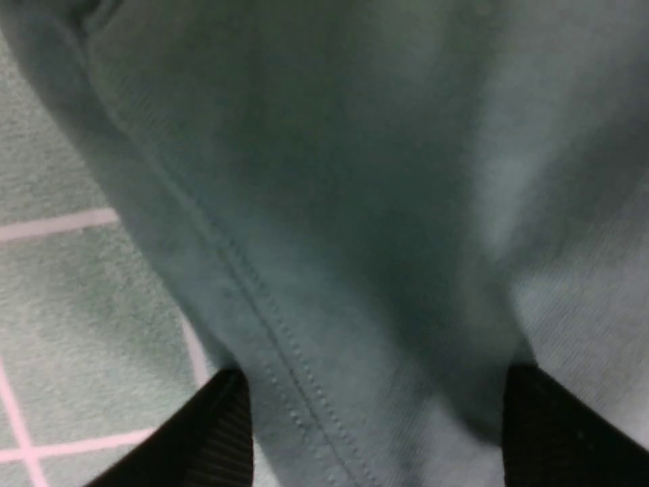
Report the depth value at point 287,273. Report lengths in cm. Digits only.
11.4

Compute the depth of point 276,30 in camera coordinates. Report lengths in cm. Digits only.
10.4

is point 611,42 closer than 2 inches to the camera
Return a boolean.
False

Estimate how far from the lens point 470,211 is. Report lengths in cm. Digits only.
11.2

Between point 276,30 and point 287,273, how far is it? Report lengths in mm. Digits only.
42

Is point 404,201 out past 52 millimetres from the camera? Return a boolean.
True

